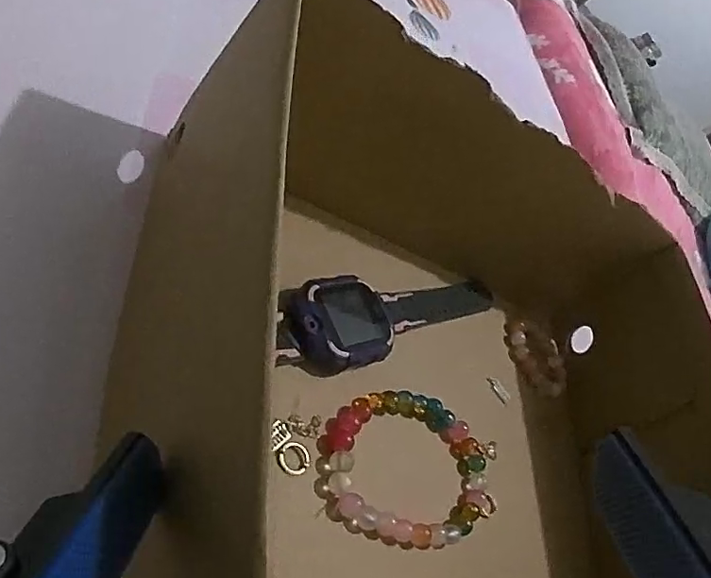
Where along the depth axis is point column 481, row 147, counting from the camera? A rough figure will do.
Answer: About 27cm
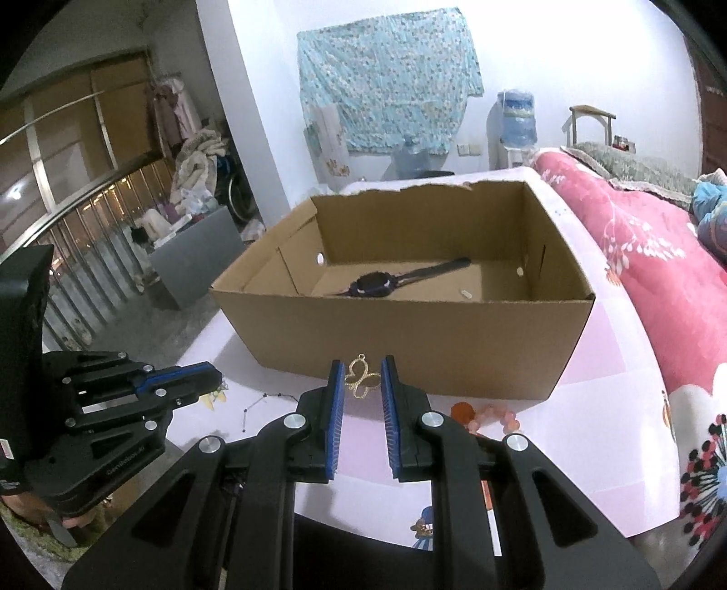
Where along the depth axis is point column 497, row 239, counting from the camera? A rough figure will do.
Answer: About 33cm
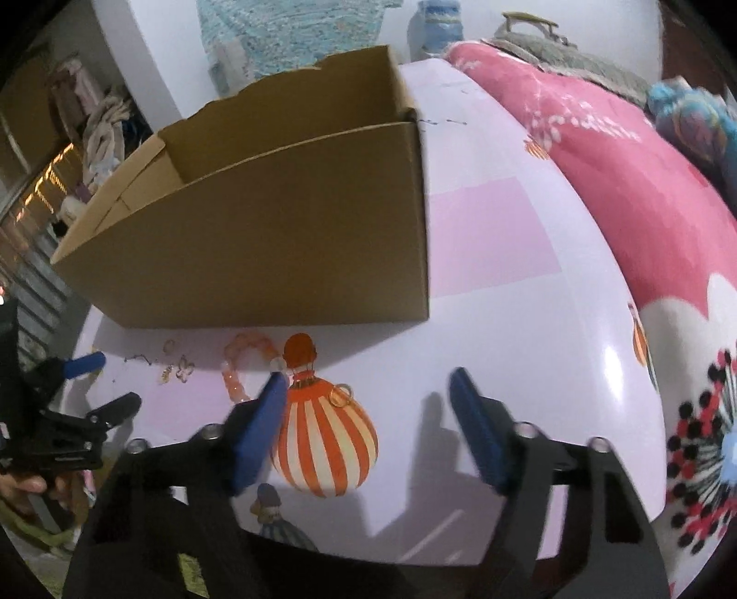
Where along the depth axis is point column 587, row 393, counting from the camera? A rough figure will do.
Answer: About 10cm
